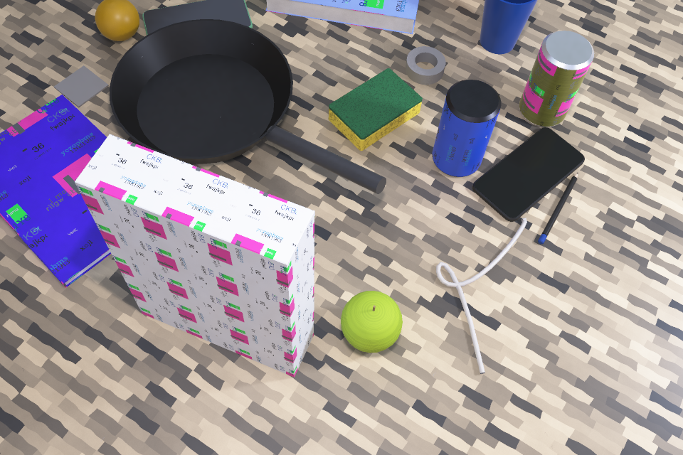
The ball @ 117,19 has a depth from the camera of 99.6 cm.
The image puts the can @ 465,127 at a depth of 85.3 cm.
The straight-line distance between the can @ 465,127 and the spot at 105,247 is 45.2 cm.
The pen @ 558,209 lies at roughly 91.7 cm from the camera.
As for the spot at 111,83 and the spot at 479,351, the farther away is the spot at 111,83.
